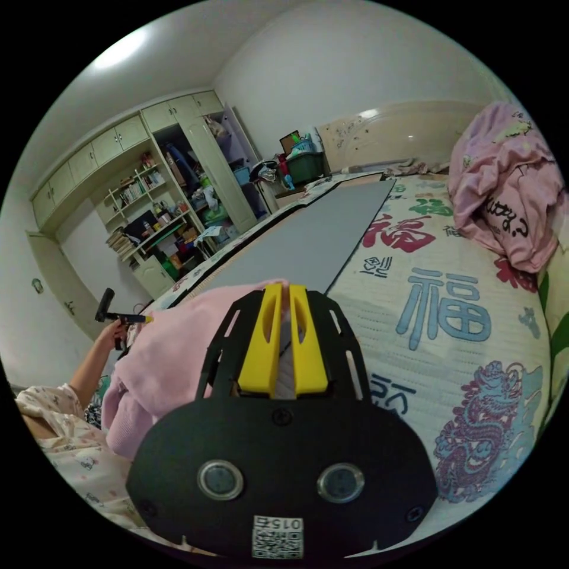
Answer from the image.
Question: Which one's further back, the point at <182, 214> or the point at <302, 165>?
Answer: The point at <182, 214>.

Question: So how far away from us is the point at <170, 181> in this picture?
Answer: 2.30 metres.

Question: Depth reading at the point at <320, 162>?
Answer: 2.06 metres.

Question: What depth would a depth sensor at the camera report for the point at <283, 169>?
Answer: 2.16 metres.

Question: Judging from the image, how far is the point at <283, 169> from the point at <302, 165>?
Answer: 0.33 metres.

Question: What is the depth value of the point at <230, 217>?
Answer: 3.08 metres.

